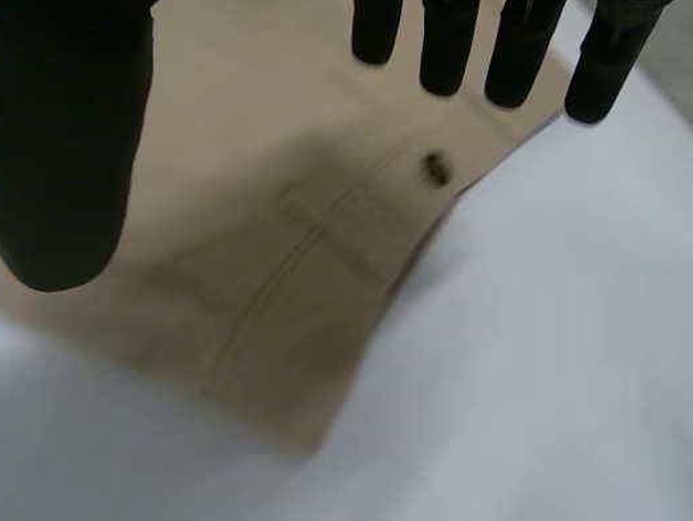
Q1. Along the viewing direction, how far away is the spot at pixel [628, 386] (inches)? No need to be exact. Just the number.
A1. 11

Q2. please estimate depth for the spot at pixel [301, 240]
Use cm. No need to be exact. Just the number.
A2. 23

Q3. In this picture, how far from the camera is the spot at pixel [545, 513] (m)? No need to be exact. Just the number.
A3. 0.22

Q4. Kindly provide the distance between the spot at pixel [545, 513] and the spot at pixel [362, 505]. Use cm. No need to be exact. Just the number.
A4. 9

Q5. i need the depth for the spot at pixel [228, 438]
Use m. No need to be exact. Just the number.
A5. 0.17

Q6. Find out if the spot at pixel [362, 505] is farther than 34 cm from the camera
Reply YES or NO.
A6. NO

